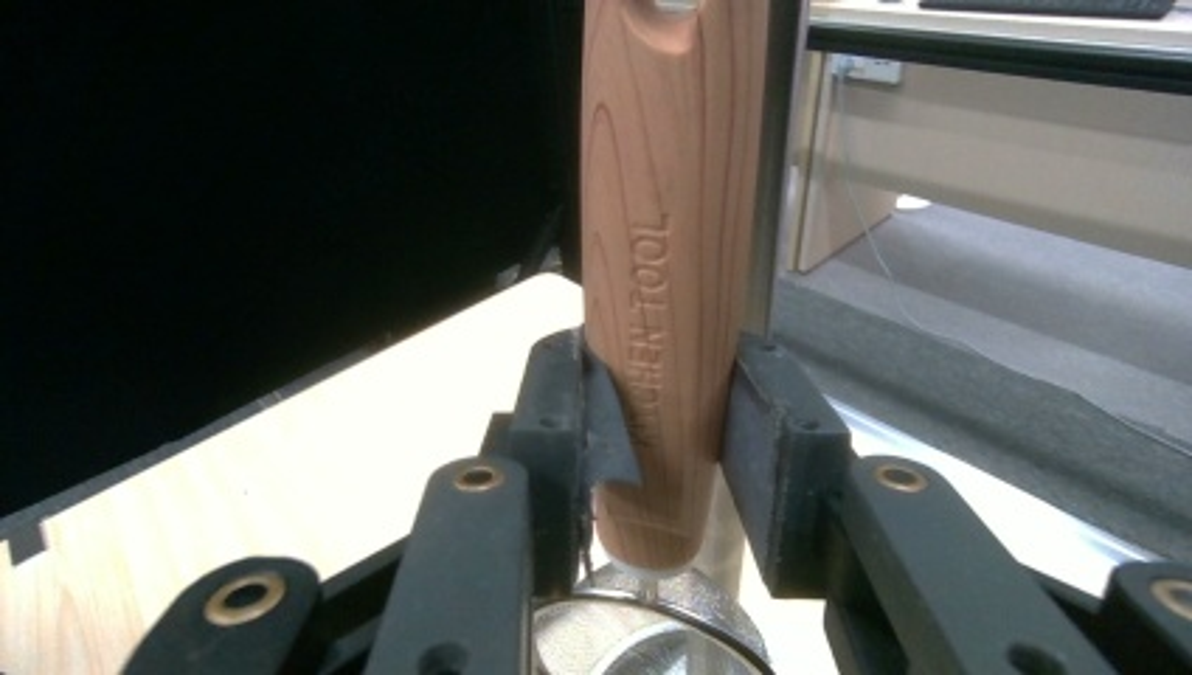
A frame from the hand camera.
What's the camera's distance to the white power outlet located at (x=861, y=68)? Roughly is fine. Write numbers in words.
one thousand five hundred sixty-eight millimetres
